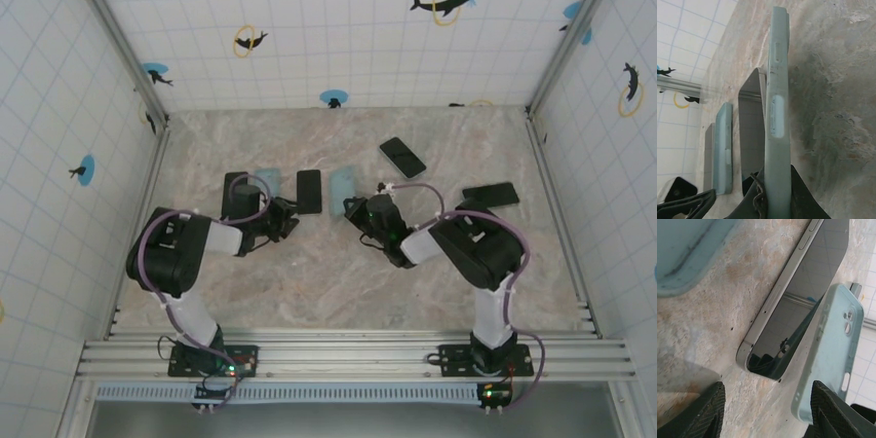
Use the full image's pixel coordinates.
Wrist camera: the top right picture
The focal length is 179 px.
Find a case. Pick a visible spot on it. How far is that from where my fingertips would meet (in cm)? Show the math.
Where the fingertips would meet: at (778, 175), depth ~ 9.5 cm
Case: at (776, 114), depth ~ 8.0 cm
Forward = object depth - fingertip depth = 8.0 - 9.5 = -1.5 cm
Right of the fingertips ~ -0.1 cm
Down from the fingertips ~ -3.3 cm
Total distance = sqrt(forward**2 + right**2 + down**2) = sqrt((-1.5)**2 + (-0.1)**2 + (-3.3)**2) = 3.6 cm
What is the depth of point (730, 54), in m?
0.383
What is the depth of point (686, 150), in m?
0.633
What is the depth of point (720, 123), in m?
0.356
